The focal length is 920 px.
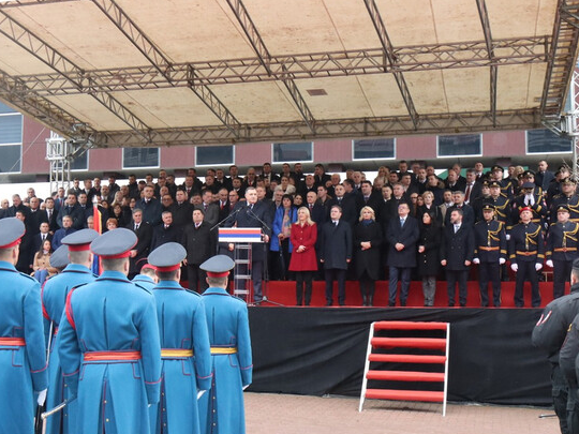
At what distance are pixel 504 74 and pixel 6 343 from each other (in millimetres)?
12686

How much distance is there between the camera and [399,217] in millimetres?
15460

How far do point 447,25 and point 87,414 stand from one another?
1034 centimetres

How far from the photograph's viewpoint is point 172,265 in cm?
785

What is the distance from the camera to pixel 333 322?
13.9 metres

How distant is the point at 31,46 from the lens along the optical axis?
51.3ft

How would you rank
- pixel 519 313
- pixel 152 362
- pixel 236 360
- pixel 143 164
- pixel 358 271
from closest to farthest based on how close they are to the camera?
pixel 152 362
pixel 236 360
pixel 519 313
pixel 358 271
pixel 143 164

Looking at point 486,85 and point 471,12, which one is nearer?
point 471,12

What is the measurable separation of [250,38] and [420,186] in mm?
4172

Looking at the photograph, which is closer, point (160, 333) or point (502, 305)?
point (160, 333)

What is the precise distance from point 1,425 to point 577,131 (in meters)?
14.9

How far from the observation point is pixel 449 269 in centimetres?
1529

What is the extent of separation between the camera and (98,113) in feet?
65.7

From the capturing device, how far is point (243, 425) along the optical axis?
876 centimetres

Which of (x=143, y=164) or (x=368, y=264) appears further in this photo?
(x=143, y=164)

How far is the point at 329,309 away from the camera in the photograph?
13979 millimetres

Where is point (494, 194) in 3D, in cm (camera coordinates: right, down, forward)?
(334, -37, 1558)

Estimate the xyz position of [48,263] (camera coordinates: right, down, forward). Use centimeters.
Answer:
(-264, 51, 997)

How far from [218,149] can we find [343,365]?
19078 millimetres

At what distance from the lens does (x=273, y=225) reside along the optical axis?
1620cm

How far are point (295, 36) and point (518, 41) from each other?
370 centimetres

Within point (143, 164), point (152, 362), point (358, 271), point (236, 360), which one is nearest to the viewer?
point (152, 362)

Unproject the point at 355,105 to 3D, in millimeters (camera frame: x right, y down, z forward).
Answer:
(1363, -2334, 19525)
